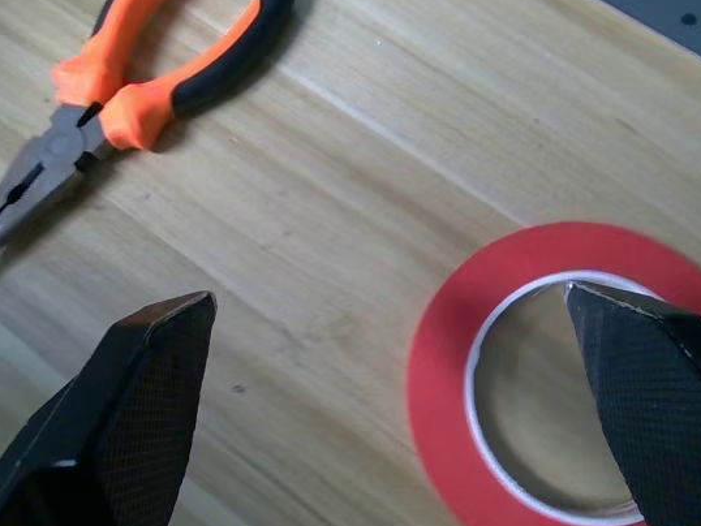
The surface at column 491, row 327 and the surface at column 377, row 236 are 0.050m apart.
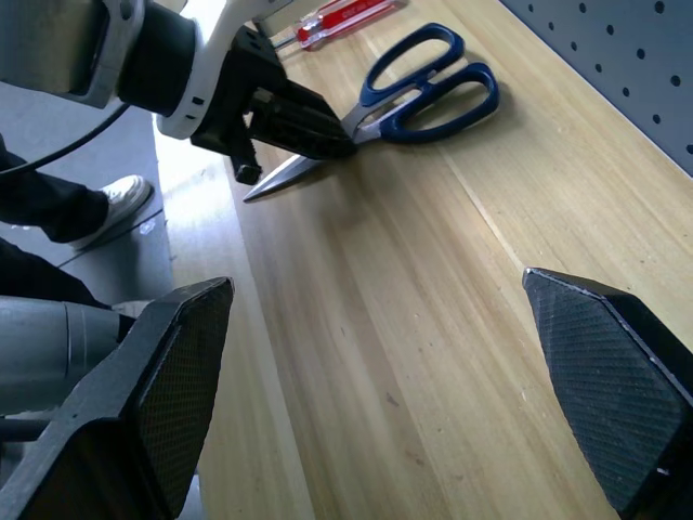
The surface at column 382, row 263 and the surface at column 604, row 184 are 0.122m apart.
